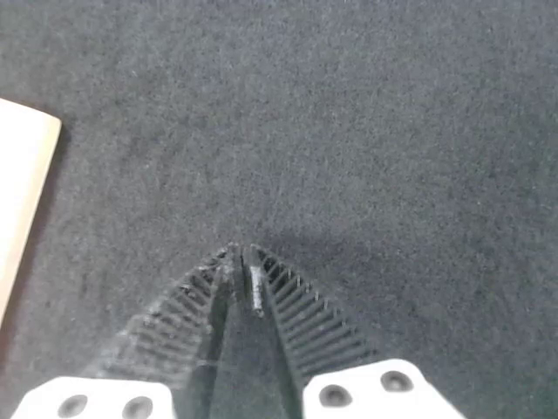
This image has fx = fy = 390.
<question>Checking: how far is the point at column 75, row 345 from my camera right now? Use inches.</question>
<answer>5.1 in</answer>
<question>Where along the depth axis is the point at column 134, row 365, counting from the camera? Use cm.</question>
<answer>8.2 cm</answer>
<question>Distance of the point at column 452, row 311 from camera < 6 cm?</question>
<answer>no</answer>
